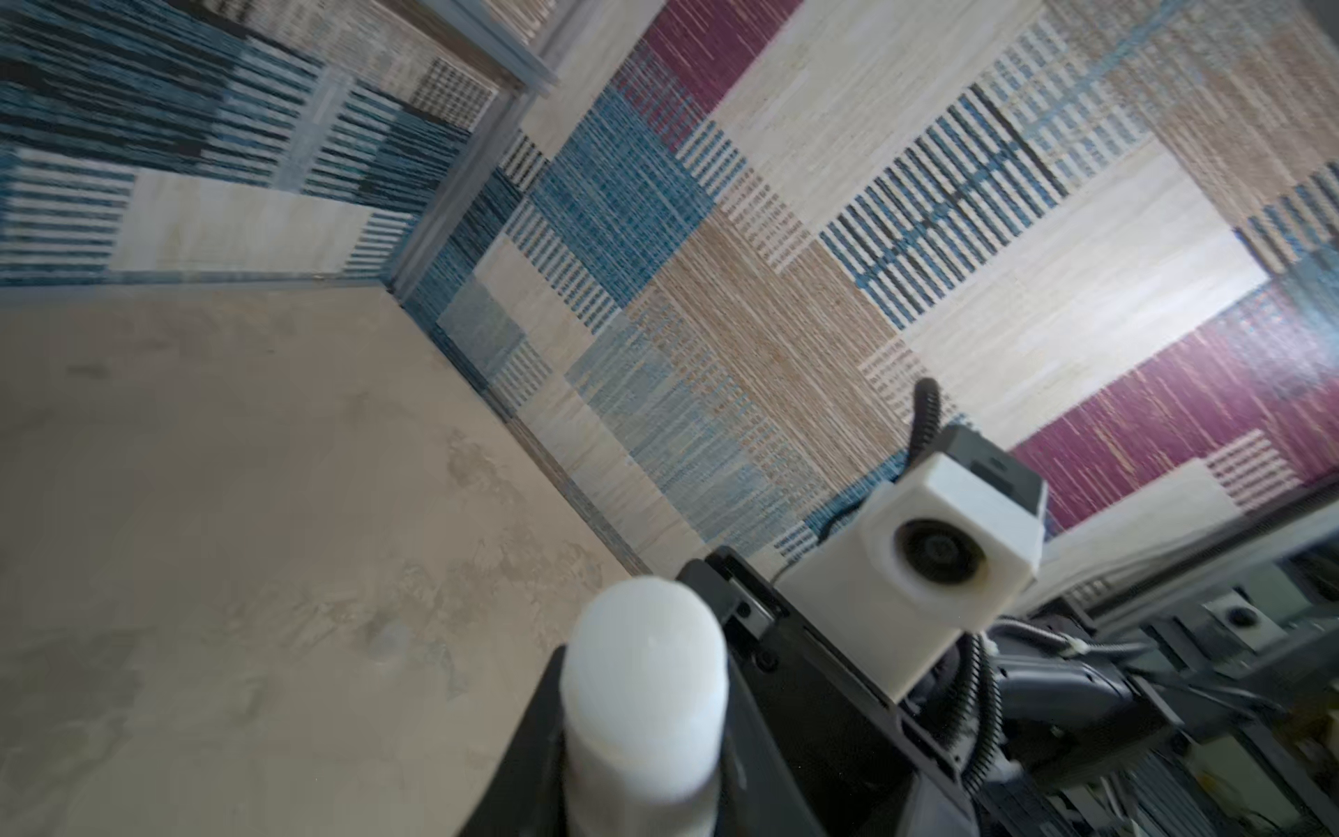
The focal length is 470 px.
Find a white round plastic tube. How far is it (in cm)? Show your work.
Location: (644, 696)
Edge pixels: (561, 706), (727, 706)
Apparent size = 727 - 561 = 166 px
Physical size: about 2.2 cm
Depth = focal length * physical size / apparent size = 470 * 2.2 / 166 = 6.2 cm
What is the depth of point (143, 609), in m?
0.317
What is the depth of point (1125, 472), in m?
0.581
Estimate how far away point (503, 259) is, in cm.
73.6
